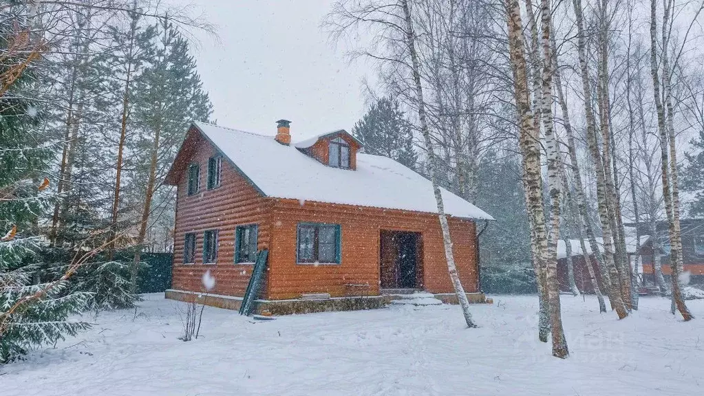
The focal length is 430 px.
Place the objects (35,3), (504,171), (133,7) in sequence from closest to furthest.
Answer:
(35,3)
(133,7)
(504,171)

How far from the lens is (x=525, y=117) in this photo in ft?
24.9

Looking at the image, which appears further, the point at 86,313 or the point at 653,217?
the point at 653,217

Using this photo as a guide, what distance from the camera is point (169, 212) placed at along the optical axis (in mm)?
42188

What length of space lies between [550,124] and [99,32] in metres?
7.11

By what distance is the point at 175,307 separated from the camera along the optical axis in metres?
14.0

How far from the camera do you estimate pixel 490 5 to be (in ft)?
28.4

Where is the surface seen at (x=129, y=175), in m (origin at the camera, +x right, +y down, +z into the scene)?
(-9.61, -0.96, 18.58)

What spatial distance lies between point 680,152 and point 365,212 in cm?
3573

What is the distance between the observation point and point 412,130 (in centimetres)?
3209

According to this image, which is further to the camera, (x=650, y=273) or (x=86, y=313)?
(x=650, y=273)

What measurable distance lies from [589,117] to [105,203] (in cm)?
1465

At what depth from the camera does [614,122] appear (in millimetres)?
23797

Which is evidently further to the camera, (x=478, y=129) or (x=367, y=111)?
(x=367, y=111)

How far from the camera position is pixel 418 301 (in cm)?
1473

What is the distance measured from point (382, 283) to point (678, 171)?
99.0 feet

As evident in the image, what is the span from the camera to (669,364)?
20.4 feet

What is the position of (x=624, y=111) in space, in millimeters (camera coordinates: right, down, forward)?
(14123, -4476, 22344)

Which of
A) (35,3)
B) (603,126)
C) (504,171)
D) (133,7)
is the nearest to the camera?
(35,3)

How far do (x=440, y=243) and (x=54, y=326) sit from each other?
12.9m

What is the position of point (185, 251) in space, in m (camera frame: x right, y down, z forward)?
(-6.58, 2.11, 17.05)

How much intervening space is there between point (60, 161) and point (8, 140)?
974 centimetres

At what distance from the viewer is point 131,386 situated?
547 cm
